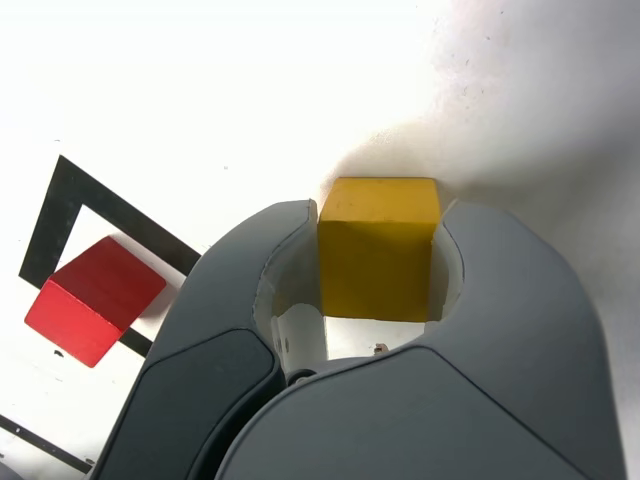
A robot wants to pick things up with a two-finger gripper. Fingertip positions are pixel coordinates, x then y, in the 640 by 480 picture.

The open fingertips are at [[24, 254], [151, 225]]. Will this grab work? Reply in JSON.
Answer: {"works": false, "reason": "slips"}

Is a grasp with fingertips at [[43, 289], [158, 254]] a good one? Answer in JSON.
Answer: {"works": true}

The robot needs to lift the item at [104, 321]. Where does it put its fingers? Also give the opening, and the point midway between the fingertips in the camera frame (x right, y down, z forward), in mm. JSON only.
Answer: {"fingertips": [[61, 251], [160, 325]], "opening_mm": 63, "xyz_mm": [-110, 26, 208]}

